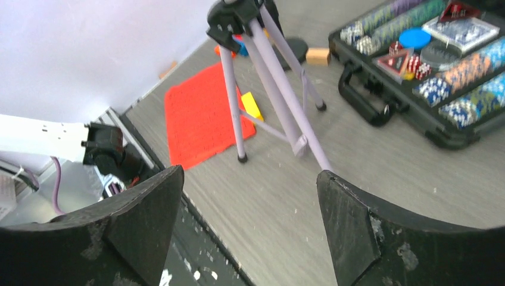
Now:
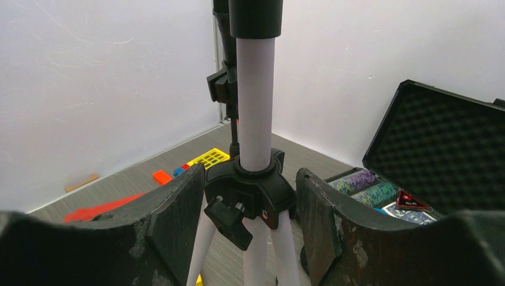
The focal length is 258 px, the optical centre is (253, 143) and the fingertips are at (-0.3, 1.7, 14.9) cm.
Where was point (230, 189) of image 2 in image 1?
[222, 18]
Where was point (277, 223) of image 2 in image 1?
[251, 31]
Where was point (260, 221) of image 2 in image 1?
[244, 34]
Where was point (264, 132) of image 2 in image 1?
out of view
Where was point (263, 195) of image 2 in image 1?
[238, 16]
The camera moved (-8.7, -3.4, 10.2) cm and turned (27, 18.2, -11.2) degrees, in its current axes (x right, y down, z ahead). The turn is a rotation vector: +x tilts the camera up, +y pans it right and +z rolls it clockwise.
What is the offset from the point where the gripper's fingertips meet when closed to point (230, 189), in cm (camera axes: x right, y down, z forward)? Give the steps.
Same point in image 1: (222, 18)
Lens distortion: small
Without the rotation = (222, 18) rotated by (-27, -18.2, 11.2) degrees = (154, 133)
Parallax in x = 154 - 230 = -76 px
Pixels from centre = 154 - 253 = -99 px
Depth = (focal length × move right - pixels from centre × move ahead) / parallax = (258 × (-8.7) - (-99) × 10.2) / (-76) = (-2244.6 - (-1009.8)) / (-76) = -1234.8 / (-76) = 16.2 cm
Right of the camera = (x - centre x) × depth / focal length = (230 - 253) × 16.2 / 258 = -1.4 cm
Down from the camera = (y - centre y) × depth / focal length = (189 - 143) × 16.2 / 258 = 2.9 cm
From the fingertips = (right, down, depth) - fingertips = (-1.4, 2.9, 16.2) - (-0.3, 1.7, 14.9) = (-1.1, 1.2, 1.3) cm
Would the fingertips close on that exact spot? maybe
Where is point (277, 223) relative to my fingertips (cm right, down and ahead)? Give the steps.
Same point in image 1: (251, 31)
Lens distortion: small
Without the rotation = (251, 31) rotated by (-27, -18.2, 11.2) degrees = (178, 151)
Parallax in x = 178 - 277 = -99 px
Pixels from centre = 178 - 253 = -75 px
Depth = (focal length × move right - pixels from centre × move ahead) / parallax = (258 × (-8.7) - (-75) × 10.2) / (-99) = (-2244.6 - (-765)) / (-99) = -1479.6 / (-99) = 14.9 cm
Right of the camera = (x - centre x) × depth / focal length = (277 - 253) × 14.9 / 258 = 1.4 cm
Down from the camera = (y - centre y) × depth / focal length = (223 - 143) × 14.9 / 258 = 4.6 cm
From the fingertips = (right, down, depth) - fingertips = (1.4, 4.6, 14.9) - (-0.3, 1.7, 14.9) = (1.7, 2.9, 0.0) cm
Would the fingertips close on that exact spot? no
